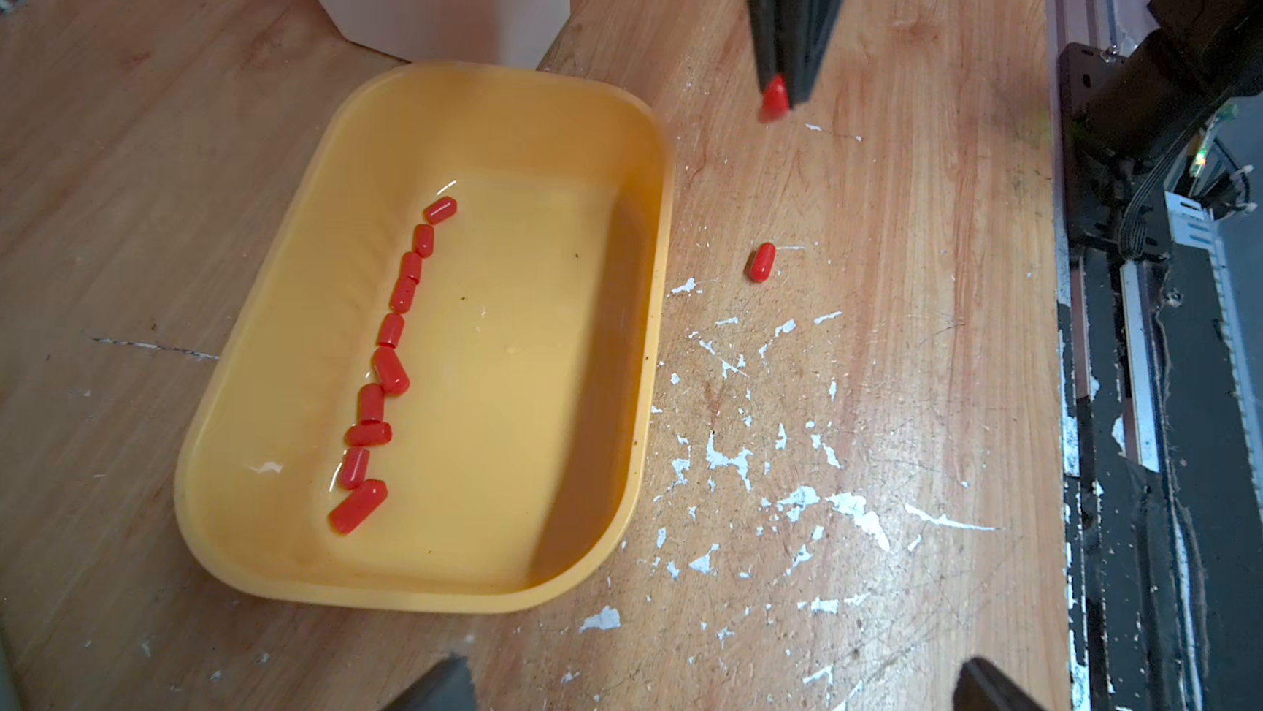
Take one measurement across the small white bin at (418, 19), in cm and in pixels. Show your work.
Real size: about 14.9 cm
Edge pixels: (334, 23), (564, 23)
Size in the image = 564 - 334 = 230 px
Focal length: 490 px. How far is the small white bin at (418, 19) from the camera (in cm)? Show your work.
Depth = focal length * real size / size in the image = 490 * 14.9 / 230 = 31.7 cm
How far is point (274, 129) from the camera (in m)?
0.307
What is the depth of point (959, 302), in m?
0.311
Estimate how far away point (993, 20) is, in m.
0.420
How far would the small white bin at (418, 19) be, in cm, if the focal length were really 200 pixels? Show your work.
Depth = focal length * real size / size in the image = 200 * 14.9 / 230 = 13.0 cm
